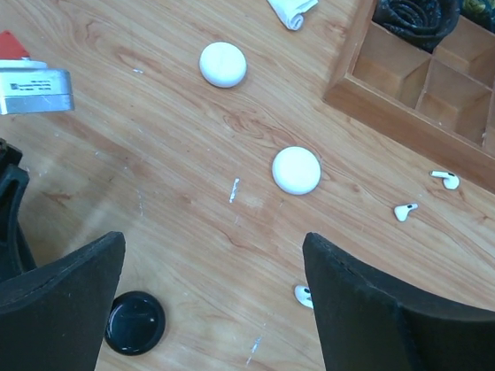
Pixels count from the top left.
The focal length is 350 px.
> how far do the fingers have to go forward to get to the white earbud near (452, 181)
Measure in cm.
~18.7 cm
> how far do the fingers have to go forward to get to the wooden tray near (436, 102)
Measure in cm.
~28.6 cm
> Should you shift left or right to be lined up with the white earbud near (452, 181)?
Right
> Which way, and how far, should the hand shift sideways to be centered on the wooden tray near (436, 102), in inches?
Right: 10.5 in
